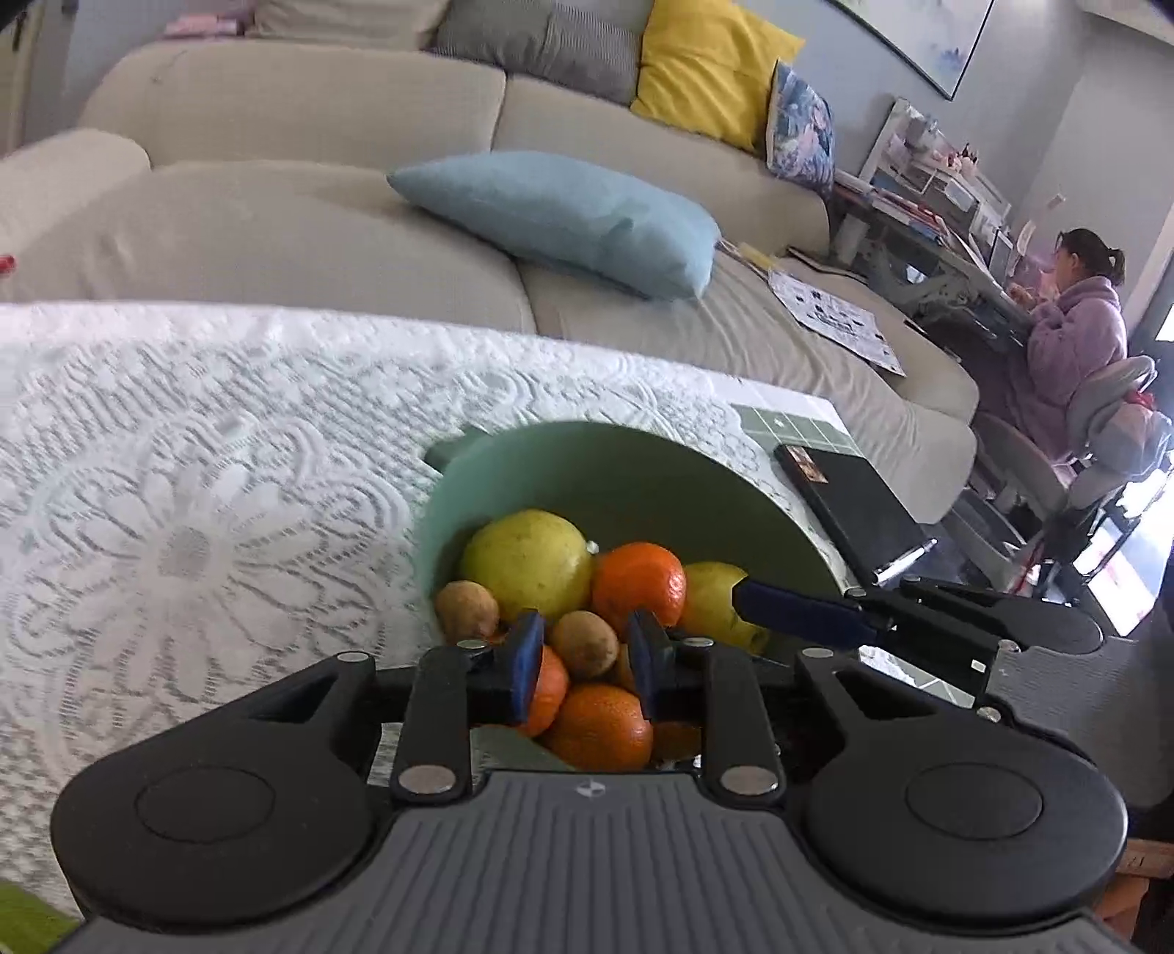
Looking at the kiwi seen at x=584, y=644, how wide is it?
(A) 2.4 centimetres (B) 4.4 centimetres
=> A
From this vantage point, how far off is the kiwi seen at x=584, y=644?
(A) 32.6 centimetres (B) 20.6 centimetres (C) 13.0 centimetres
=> B
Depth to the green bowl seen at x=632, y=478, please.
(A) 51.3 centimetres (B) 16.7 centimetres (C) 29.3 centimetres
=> C
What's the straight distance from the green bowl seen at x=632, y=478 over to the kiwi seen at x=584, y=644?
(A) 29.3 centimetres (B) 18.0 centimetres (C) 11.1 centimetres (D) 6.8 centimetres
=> C
